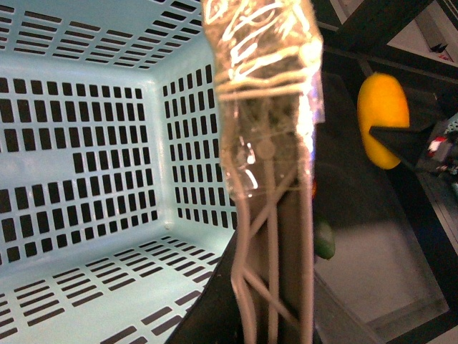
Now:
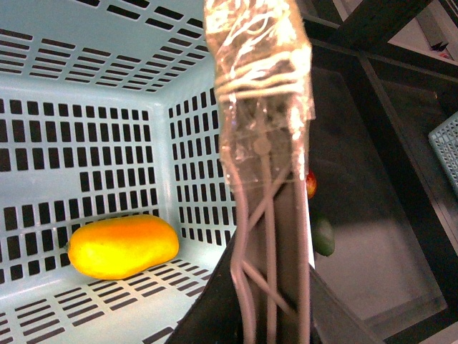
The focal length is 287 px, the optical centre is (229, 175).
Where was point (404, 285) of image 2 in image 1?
[406, 288]
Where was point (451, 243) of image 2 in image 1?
[452, 245]
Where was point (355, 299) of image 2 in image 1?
[356, 302]
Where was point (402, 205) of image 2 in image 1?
[403, 207]
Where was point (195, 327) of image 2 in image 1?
on the gripper
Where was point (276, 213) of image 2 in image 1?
moved
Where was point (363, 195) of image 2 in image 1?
[364, 197]
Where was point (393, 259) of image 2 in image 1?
[394, 261]
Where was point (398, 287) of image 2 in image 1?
[399, 289]
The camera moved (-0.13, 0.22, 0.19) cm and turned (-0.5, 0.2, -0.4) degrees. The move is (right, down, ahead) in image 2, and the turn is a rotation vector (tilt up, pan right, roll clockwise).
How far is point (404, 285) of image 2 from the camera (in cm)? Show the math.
Match in image 1: (406, 288)
Lens distortion: small
With the camera's turn undone = (406, 288) rotated by (0.5, -0.2, 0.4) degrees = (403, 286)
Disparity in x = 403 - 404 = -1 px, too small to triangulate
Depth by eye ~ 73.1 cm
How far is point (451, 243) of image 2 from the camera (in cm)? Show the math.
Match in image 1: (452, 245)
Lens distortion: small
With the camera's turn undone = (452, 245) rotated by (0.5, -0.2, 0.4) degrees = (449, 244)
Disparity in x = 449 - 451 = -2 px, too small to triangulate
Depth by eye ~ 79.5 cm
